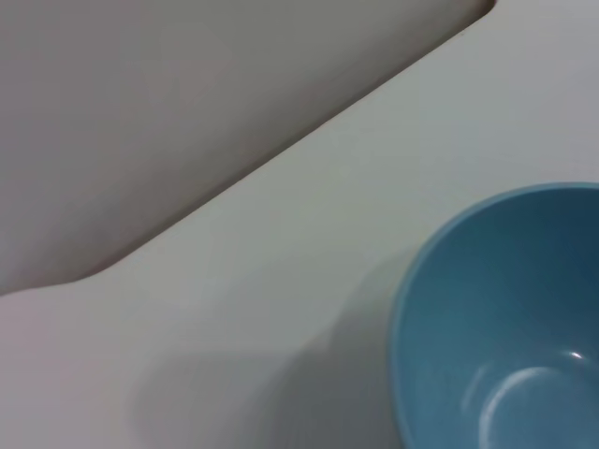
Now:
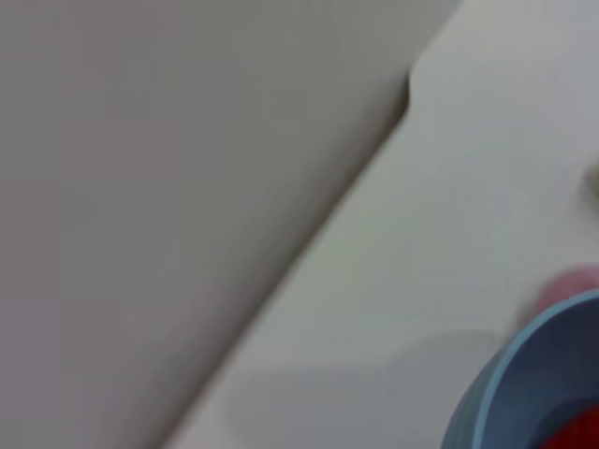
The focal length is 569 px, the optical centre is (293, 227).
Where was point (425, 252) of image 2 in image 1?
[482, 139]
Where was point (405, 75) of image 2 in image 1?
out of view
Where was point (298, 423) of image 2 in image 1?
[293, 273]
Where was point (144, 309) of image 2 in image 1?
[153, 88]
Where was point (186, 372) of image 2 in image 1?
[174, 205]
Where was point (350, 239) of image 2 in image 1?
[398, 110]
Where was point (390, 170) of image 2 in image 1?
[460, 55]
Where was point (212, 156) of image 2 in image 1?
out of view
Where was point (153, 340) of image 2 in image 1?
[151, 137]
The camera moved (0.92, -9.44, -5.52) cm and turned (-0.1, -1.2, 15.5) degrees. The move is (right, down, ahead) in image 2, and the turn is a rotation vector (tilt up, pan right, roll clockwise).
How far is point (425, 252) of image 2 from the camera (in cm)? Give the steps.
Match in image 1: (482, 139)
Lens distortion: small
Without the rotation = (482, 139) rotated by (0.1, 1.2, -15.5) degrees = (464, 88)
Parallax in y = 88 − 252 = -164 px
Pixels from centre = 88 − 227 = -139 px
Depth = (focal length × move down − pixels from centre × move ahead) / parallax = (569 × (-9.44) − (-139) × (-5.52)) / (-164) = (-5371.36 − 767.28) / (-164) = -6138.64 / (-164) = 37.4 cm
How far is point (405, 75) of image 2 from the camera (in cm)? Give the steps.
Match in image 1: out of view, so can't triangulate
Depth ≈ 46.9 cm
